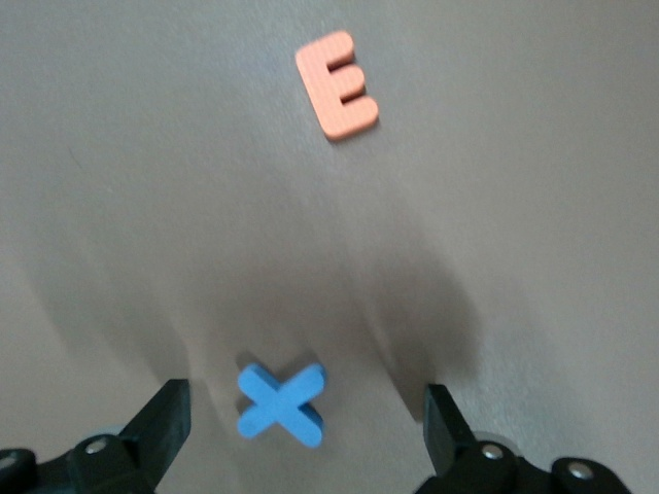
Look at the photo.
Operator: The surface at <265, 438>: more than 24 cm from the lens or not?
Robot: no
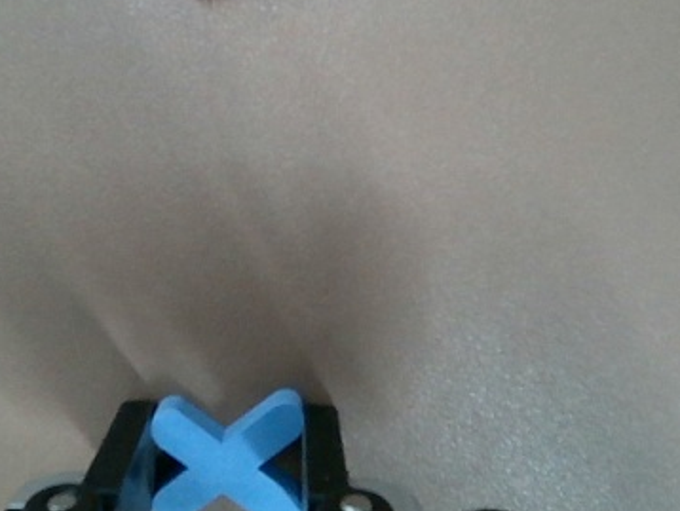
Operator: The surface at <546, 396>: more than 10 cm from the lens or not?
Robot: yes
